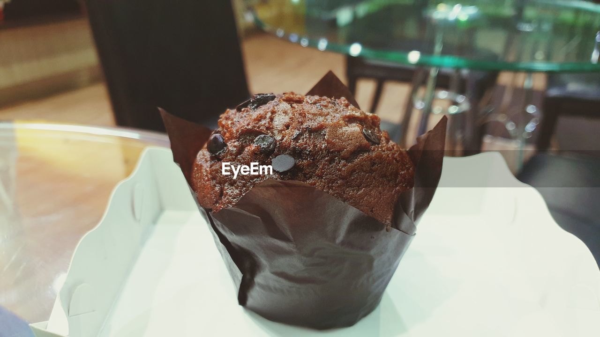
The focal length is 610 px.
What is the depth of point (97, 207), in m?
0.318
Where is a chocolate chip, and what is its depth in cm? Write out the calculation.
Pixel: (256, 100)
Endpoints: (235, 108), (274, 95)
Size in pixels = sqrt((274 - 235)^2 + (108 - 95)^2) = 41 px
Real size ≈ 1.6 cm
Depth = focal length * real size / size in pixels = 610 * 1.6 / 41 = 23.8 cm
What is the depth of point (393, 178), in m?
0.223
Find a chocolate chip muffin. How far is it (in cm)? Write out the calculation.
Pixel: (303, 153)
Endpoints: (205, 146), (411, 162)
Size in pixels = sqrt((411 - 205)^2 + (162 - 146)^2) = 207 px
Real size ≈ 7.5 cm
Depth = focal length * real size / size in pixels = 610 * 7.5 / 207 = 22.1 cm
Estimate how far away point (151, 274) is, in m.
0.255
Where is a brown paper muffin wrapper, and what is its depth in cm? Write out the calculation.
Pixel: (312, 234)
Endpoints: (211, 227), (408, 241)
Size in pixels = sqrt((408 - 211)^2 + (241 - 227)^2) = 197 px
Real size ≈ 7.0 cm
Depth = focal length * real size / size in pixels = 610 * 7.0 / 197 = 21.7 cm
